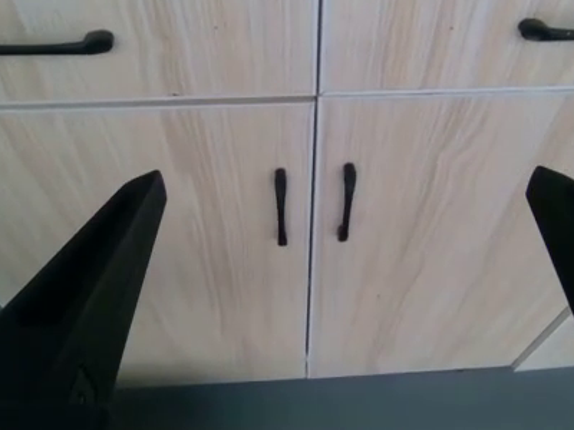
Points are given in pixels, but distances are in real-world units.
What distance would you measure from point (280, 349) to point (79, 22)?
2.256 ft

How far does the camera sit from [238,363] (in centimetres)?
95.1

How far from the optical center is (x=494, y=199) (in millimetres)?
574

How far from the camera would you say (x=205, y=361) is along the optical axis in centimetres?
95.2

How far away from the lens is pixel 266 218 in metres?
0.592

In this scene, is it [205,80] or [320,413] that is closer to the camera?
[205,80]

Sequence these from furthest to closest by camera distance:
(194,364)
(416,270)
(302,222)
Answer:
(194,364) > (416,270) > (302,222)

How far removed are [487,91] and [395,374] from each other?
720mm

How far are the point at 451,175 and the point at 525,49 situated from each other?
162 millimetres

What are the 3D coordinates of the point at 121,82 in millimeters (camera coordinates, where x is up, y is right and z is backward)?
(118, -147, -426)

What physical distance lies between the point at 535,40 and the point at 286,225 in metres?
0.343

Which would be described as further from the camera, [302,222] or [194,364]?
[194,364]

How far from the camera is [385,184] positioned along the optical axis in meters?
0.546

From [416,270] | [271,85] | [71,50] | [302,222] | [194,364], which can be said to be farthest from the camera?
[194,364]

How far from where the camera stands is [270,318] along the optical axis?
820 millimetres

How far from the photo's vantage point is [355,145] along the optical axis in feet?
1.644

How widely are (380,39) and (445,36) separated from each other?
0.194 feet

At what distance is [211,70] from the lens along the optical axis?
1.379 ft

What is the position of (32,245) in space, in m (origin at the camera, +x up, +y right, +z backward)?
(-0.041, -0.337, -0.649)

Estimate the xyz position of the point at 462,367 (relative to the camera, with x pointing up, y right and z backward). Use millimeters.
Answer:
(-338, 389, -1029)

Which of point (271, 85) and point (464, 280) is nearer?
point (271, 85)

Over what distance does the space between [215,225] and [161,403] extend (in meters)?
0.567

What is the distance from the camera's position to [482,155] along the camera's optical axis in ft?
1.691
